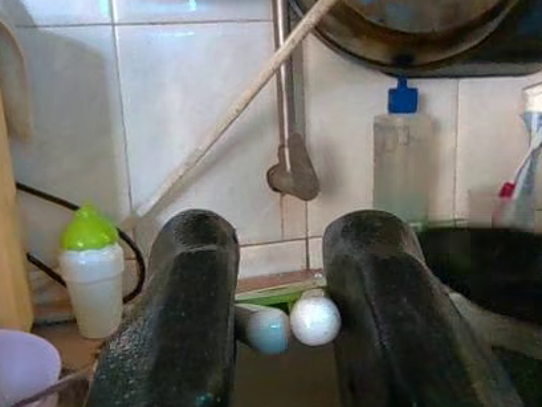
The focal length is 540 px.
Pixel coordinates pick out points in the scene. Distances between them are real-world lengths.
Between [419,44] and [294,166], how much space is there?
7.21 inches

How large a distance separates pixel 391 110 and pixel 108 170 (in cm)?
30.4

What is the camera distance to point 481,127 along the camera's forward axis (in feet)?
2.152

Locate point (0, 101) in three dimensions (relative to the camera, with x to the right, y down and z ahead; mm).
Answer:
(-214, -81, 411)

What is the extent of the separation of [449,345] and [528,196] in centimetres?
57.9

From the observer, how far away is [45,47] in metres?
0.495

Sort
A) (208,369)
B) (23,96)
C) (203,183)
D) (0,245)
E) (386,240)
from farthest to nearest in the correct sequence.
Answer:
(203,183), (23,96), (0,245), (386,240), (208,369)

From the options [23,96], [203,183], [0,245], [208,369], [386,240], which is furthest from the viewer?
[203,183]

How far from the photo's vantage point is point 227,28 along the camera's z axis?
0.545 metres

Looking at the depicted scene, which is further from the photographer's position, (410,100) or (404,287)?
(410,100)

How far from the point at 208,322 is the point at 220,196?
506mm

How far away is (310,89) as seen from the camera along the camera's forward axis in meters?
0.583

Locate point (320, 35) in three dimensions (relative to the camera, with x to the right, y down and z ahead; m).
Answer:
(0.050, -0.174, 0.557)

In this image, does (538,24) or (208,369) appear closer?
(208,369)

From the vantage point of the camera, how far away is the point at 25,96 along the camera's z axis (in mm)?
492

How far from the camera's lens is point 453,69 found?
2.008 feet

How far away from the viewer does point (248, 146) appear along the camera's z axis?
1.872 feet

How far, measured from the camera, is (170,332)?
65mm

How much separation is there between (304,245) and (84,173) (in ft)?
0.825

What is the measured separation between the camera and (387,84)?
60.9 cm

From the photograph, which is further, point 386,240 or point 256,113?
point 256,113

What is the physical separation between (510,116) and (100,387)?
2.268ft

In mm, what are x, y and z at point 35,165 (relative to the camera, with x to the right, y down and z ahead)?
(-229, -37, 507)
